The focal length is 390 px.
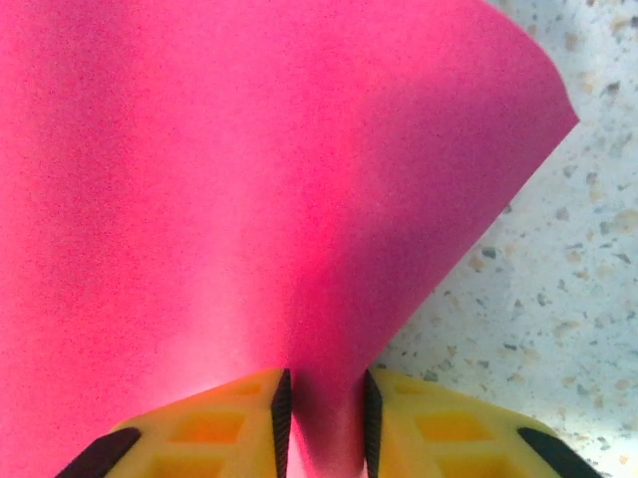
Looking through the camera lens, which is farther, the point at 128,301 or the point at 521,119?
the point at 128,301

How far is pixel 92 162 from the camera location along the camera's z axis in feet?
0.30

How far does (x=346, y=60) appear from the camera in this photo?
0.08 meters

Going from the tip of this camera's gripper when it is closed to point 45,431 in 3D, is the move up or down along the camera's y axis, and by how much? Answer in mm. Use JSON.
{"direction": "down", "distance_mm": 20}

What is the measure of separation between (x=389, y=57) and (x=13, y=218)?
0.10 meters

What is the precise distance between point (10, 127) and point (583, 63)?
125 mm

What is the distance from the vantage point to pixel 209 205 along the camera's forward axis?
0.297 feet

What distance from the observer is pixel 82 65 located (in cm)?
8.7

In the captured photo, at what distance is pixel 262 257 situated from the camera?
0.298ft

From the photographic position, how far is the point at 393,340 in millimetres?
91

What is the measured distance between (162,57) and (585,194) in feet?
0.30

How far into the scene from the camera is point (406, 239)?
0.276 ft

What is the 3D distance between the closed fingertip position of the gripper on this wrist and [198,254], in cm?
4.4

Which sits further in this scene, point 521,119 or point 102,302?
point 102,302

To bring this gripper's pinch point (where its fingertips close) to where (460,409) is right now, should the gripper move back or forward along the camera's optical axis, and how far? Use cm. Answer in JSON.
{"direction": "back", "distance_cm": 2.4}

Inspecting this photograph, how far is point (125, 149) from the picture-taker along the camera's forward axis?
0.298 feet

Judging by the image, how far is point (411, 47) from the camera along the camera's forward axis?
7.5 cm

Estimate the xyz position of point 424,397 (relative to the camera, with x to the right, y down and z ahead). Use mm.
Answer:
(20, 29, 73)

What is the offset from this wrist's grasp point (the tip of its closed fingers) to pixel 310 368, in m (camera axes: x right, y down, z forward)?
(-0.004, -0.005, 0.000)

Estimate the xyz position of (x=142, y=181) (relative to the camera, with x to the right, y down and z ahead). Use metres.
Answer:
(-0.042, -0.015, 0.092)

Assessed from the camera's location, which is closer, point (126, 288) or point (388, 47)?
point (388, 47)

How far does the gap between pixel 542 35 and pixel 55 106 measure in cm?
10.5

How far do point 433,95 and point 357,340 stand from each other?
0.181ft

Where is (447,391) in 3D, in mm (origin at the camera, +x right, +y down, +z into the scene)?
(25, 29, 76)

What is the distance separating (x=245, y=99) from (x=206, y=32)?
1.5 centimetres
